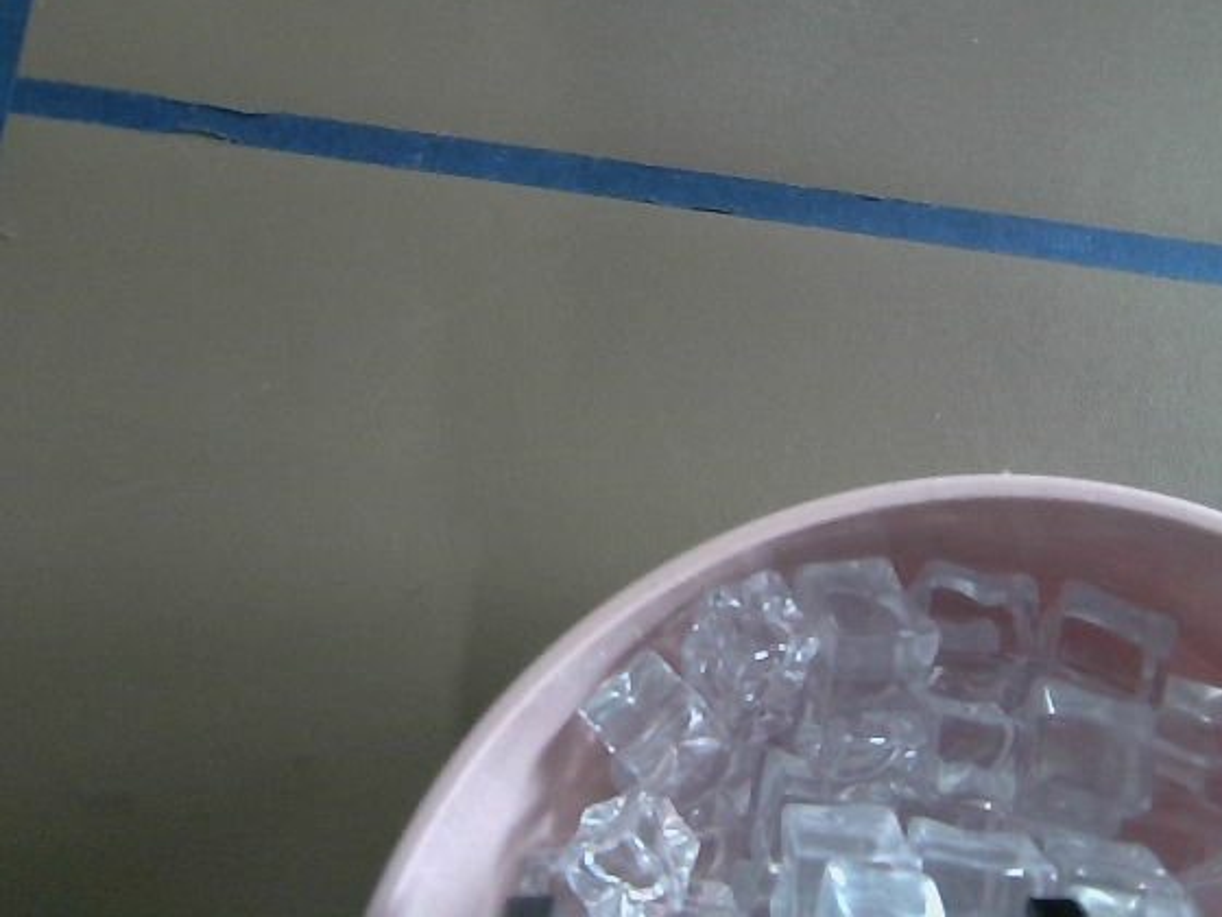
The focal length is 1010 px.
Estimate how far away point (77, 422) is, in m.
0.26
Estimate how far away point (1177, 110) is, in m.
0.26
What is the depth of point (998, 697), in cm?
19.7
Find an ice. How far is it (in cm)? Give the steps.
Position in the image: (633, 852)
Edge pixels: (566, 853), (697, 853)
Apparent size = 697 − 566 = 131 px
Physical size ≈ 2.5 cm
Distance = focal length × physical size / apparent size = 1010 × 2.5 / 131 = 19.3 cm
